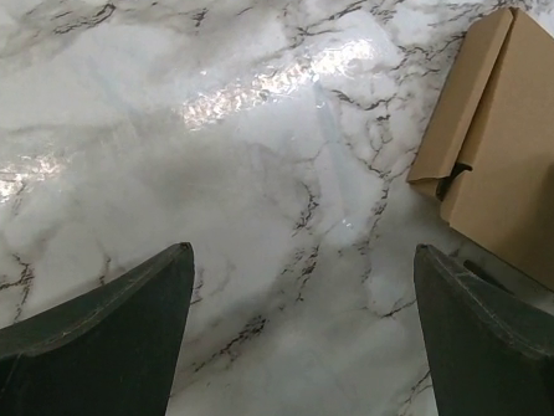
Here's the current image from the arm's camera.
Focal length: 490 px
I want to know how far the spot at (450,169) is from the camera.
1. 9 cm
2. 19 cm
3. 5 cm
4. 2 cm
2. 19 cm
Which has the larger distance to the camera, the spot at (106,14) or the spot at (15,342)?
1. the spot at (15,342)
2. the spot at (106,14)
2. the spot at (106,14)
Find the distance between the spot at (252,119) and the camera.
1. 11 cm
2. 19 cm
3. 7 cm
2. 19 cm
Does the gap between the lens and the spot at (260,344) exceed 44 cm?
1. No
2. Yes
1. No
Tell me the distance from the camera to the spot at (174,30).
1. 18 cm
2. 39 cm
1. 18 cm
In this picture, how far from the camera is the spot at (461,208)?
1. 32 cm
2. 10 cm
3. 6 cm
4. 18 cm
4. 18 cm
